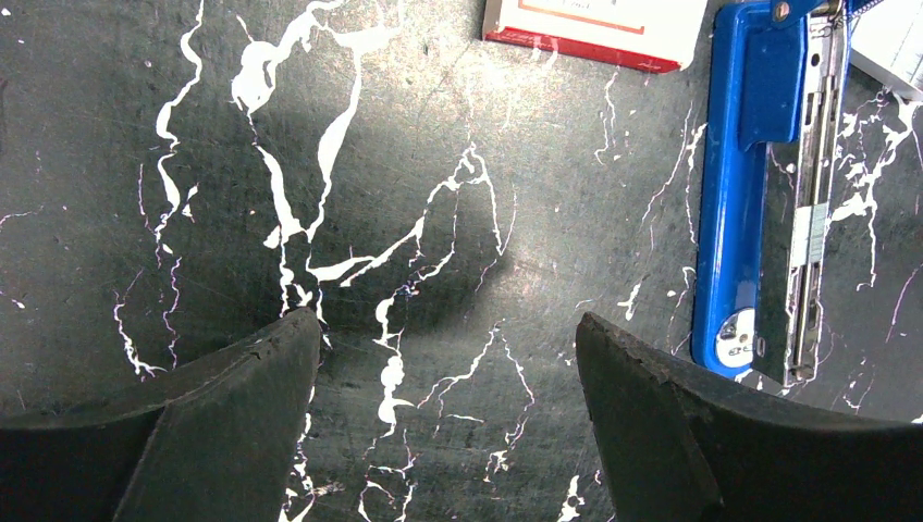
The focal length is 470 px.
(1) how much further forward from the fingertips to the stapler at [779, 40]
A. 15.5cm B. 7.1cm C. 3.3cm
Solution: B
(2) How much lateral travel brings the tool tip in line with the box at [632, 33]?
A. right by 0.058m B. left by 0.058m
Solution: A
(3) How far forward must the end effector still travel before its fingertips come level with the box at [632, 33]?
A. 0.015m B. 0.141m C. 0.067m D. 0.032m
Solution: C
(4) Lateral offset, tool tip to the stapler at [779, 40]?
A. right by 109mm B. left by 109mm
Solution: A
